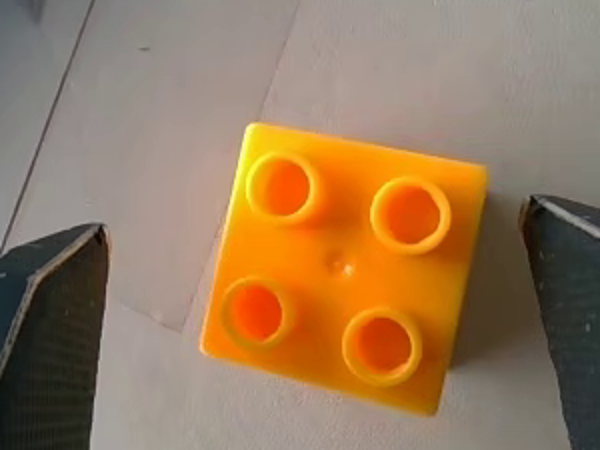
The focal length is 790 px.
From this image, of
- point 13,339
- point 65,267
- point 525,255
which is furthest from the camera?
point 525,255

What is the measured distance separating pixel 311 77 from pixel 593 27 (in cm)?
4.2

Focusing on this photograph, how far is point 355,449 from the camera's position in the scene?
11.9cm

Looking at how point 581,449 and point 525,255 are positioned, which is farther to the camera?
point 525,255

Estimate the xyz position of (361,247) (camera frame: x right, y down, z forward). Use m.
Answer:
(0.007, 0.003, 0.095)

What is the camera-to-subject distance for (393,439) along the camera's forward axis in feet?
0.387

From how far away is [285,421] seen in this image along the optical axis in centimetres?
12.2

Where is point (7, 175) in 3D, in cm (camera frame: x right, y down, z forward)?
(-5.1, -0.9, 13.4)

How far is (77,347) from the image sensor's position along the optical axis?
0.094 metres

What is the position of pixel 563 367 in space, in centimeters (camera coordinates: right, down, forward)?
(3.3, 1.8, 10.1)

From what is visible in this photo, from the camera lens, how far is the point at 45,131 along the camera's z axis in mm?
133

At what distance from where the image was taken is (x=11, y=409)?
0.216 ft

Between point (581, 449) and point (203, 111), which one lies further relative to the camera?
point (203, 111)

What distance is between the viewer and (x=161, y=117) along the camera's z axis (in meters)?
0.129

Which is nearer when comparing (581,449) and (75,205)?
(581,449)

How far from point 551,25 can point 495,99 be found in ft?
0.045

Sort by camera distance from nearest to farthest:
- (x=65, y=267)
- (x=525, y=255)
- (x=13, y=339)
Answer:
(x=13, y=339) → (x=65, y=267) → (x=525, y=255)

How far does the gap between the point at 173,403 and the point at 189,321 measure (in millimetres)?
13

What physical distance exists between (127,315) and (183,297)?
10mm

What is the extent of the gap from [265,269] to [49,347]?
0.029 meters

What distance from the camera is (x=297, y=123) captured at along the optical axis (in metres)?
0.125

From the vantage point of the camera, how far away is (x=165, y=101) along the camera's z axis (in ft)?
0.425
